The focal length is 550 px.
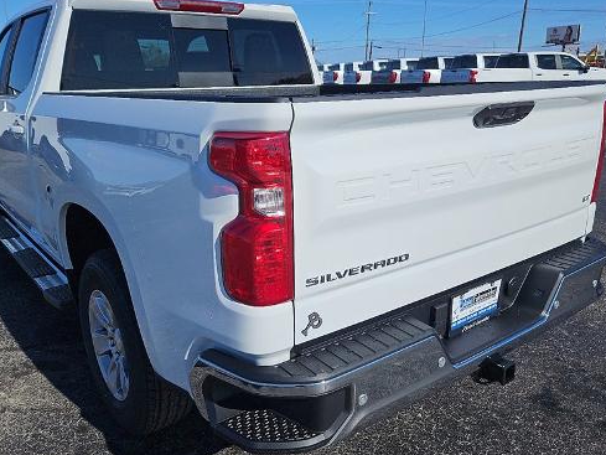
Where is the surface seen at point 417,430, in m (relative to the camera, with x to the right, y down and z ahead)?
(0.55, 0.98, 2.73)

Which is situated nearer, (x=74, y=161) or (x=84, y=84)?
(x=74, y=161)

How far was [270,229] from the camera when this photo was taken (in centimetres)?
169

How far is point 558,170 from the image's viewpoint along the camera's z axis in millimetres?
2623

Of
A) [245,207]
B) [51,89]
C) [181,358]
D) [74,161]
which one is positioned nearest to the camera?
[245,207]

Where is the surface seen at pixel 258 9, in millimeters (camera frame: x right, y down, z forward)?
(-331, -1616, 4038)

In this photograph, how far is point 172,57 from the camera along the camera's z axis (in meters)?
3.60

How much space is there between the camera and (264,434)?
184cm

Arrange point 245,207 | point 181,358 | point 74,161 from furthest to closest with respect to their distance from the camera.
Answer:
point 74,161
point 181,358
point 245,207

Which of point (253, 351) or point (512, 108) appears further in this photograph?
point (512, 108)

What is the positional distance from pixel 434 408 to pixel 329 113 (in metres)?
1.87

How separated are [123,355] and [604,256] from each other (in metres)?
2.44

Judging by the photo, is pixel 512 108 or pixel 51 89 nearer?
pixel 512 108

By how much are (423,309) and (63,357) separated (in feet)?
7.63

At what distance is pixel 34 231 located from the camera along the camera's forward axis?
3796mm

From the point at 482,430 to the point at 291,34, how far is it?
3.14 meters

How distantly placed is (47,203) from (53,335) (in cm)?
107

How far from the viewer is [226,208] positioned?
1693mm

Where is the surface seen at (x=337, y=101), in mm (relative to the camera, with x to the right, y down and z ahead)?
(107, -392, 1704)

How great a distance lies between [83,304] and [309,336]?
4.81 ft

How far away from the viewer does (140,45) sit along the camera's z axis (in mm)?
3445

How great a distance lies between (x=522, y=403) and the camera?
9.70 ft

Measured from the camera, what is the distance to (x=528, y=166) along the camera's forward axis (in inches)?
95.8
